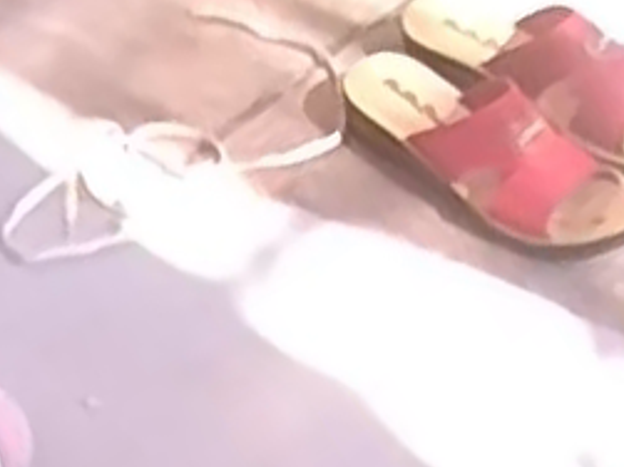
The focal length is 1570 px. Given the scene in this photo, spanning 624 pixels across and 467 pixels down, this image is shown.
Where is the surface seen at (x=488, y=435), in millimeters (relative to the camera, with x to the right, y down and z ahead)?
(102, 118, 904)

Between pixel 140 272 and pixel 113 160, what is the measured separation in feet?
0.306

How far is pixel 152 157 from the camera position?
3.471 ft

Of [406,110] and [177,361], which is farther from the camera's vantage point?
[406,110]

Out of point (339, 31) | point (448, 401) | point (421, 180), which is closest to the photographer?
point (448, 401)

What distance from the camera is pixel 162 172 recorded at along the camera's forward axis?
1.050 m

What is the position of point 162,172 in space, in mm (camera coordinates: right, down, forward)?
(-98, -40, 1050)

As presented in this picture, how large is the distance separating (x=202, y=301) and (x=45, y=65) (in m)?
0.258

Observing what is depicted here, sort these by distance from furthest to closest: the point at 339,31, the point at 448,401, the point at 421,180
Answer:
the point at 339,31
the point at 421,180
the point at 448,401

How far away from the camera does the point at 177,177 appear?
1.047 m

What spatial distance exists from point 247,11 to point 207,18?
0.098 feet

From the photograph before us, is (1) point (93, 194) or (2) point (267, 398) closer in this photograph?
(2) point (267, 398)

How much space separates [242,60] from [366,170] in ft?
0.463

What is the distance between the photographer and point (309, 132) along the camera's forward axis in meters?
1.080

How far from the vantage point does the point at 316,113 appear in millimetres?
1089

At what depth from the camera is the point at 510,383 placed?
0.928m

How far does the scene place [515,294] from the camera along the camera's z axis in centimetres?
98.1

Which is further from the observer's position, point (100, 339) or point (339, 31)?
point (339, 31)

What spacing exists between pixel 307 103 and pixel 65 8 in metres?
0.206

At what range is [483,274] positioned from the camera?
99.0 cm

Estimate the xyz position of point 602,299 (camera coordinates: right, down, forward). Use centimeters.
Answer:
(18.3, 4.1, 98.0)

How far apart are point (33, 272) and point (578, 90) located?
372mm

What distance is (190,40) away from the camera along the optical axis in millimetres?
1157
